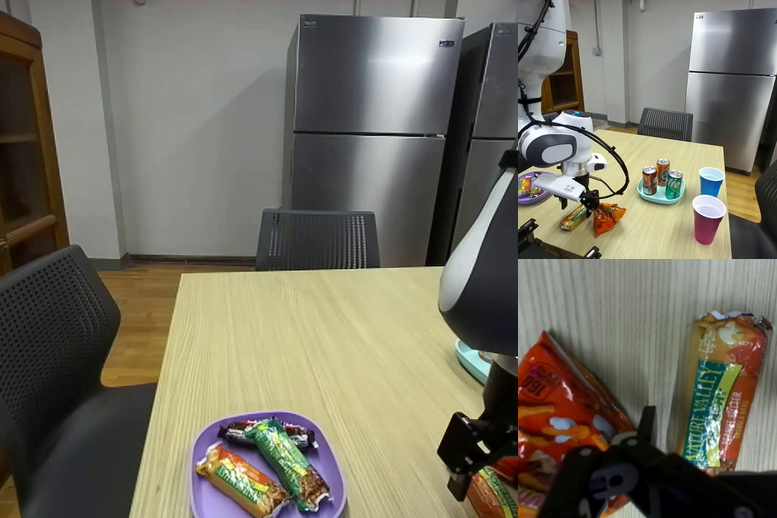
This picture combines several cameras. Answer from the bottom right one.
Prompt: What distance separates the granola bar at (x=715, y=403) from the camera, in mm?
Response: Its depth is about 151mm.

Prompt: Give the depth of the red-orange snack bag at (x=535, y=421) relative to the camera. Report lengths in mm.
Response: Depth: 137mm.

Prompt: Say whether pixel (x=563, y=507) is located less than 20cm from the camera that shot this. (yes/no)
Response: yes

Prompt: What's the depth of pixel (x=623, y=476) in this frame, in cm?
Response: I'd say 11.9cm.

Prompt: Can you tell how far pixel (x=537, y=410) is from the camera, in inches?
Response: It's about 5.4in away.

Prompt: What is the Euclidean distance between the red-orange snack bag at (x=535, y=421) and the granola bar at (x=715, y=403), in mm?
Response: Roughly 95mm in a straight line.

